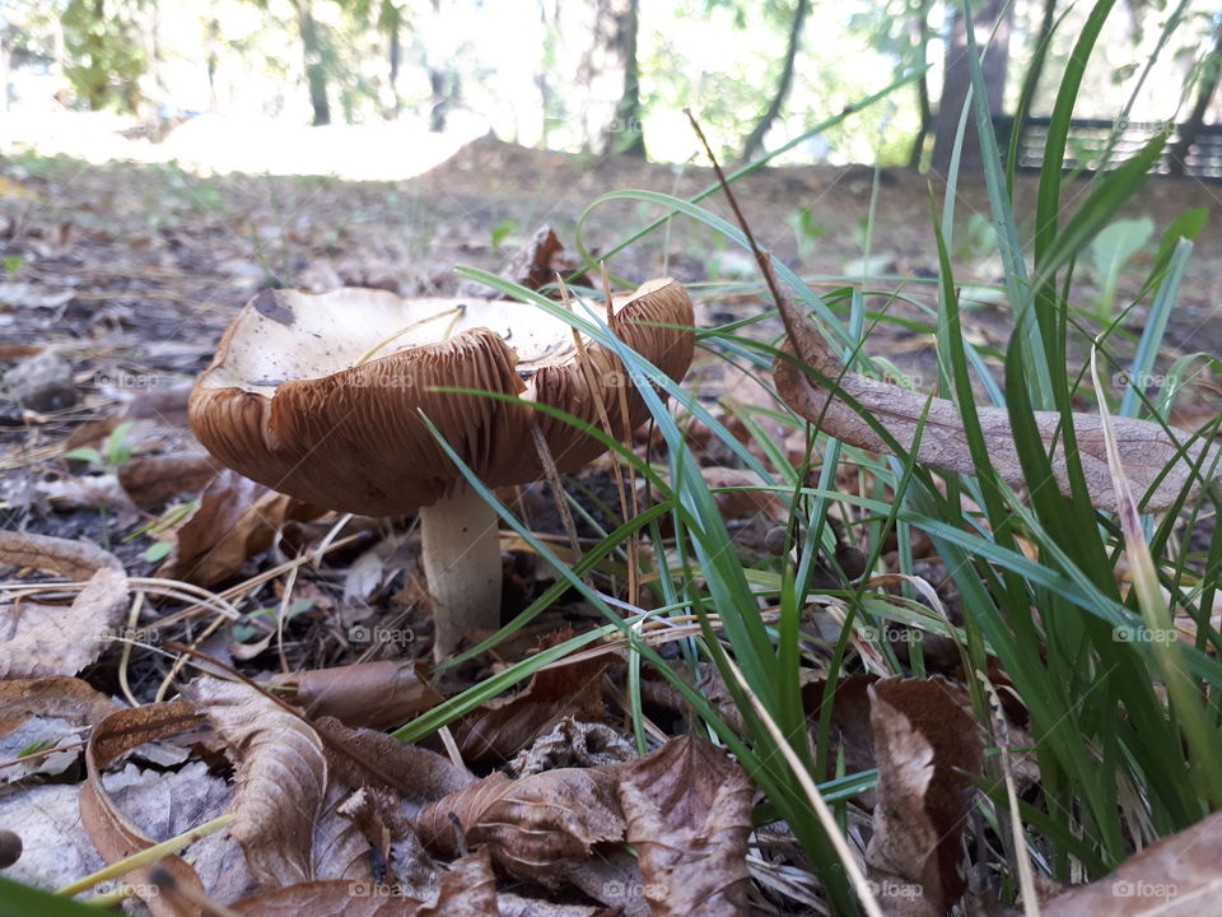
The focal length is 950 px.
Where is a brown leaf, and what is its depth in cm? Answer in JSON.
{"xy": [269, 777], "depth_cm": 14.5}
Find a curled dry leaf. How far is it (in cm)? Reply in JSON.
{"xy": [528, 822], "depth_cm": 14.0}
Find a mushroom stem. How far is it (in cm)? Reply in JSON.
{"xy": [461, 568], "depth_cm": 20.6}
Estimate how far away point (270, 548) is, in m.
0.24
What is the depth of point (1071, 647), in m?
0.13
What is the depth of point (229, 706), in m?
0.16
